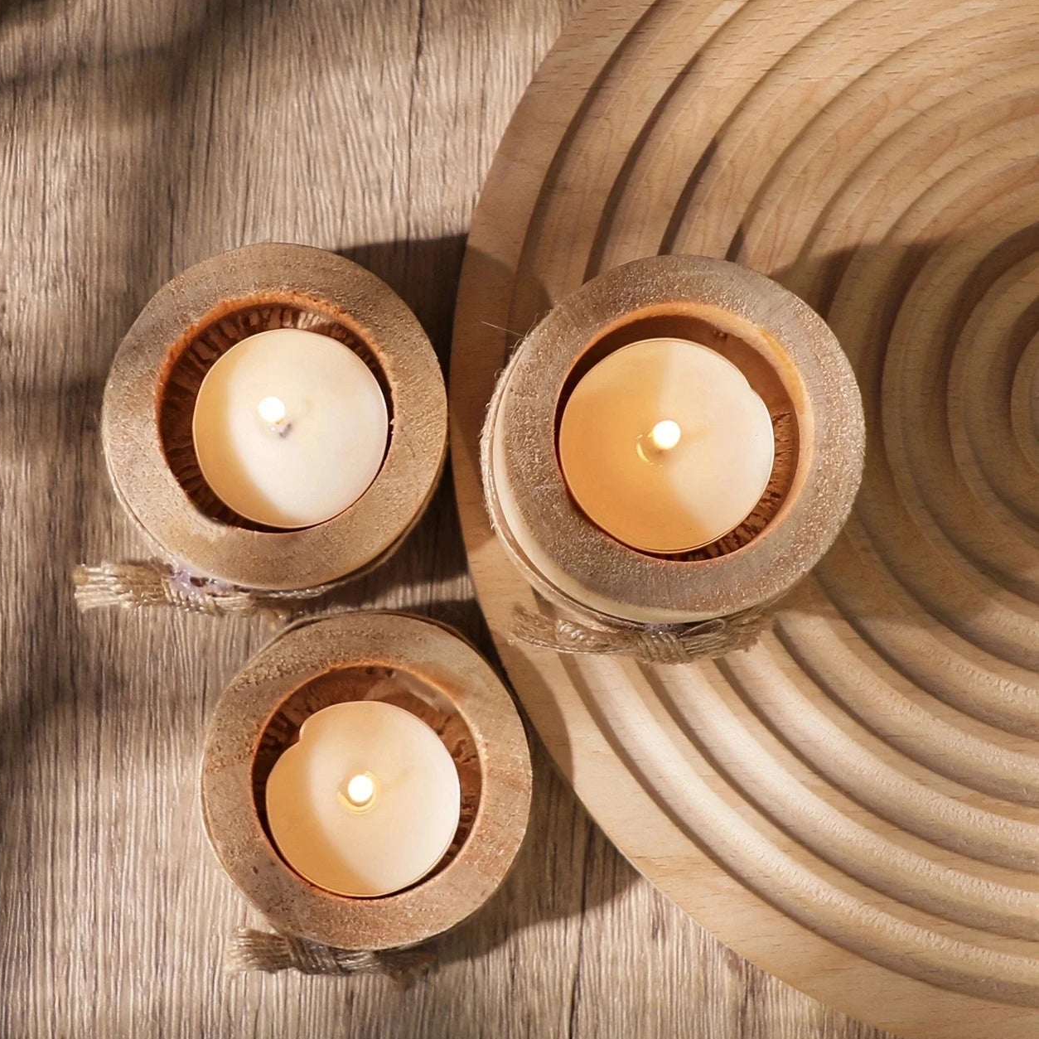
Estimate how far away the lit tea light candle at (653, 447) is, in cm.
44.6
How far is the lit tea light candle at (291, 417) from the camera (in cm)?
45.1
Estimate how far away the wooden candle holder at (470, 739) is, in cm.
45.4
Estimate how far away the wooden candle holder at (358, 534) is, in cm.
44.3
